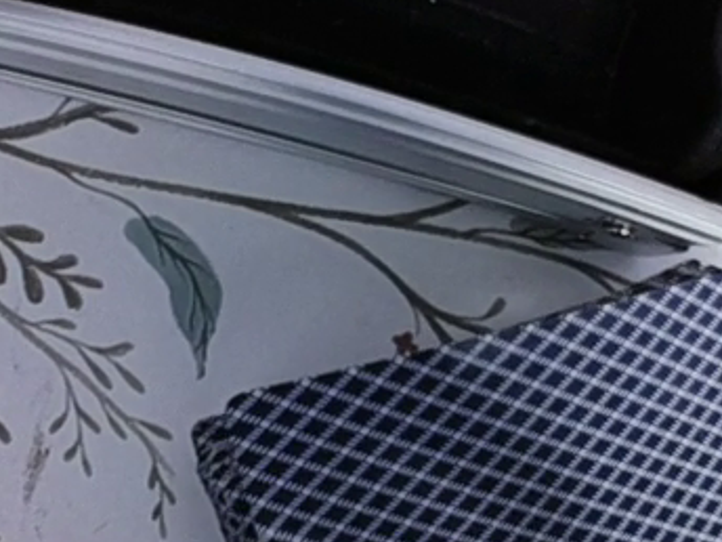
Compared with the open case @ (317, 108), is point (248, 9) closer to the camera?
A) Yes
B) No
B

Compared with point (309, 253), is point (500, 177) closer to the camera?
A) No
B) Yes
B

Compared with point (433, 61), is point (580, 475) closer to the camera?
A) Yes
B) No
A

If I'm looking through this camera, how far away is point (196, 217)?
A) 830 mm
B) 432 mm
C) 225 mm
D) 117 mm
D

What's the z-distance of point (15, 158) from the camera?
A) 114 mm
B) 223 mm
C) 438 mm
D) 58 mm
A

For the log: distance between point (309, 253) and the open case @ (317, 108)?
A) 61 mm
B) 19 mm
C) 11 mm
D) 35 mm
D

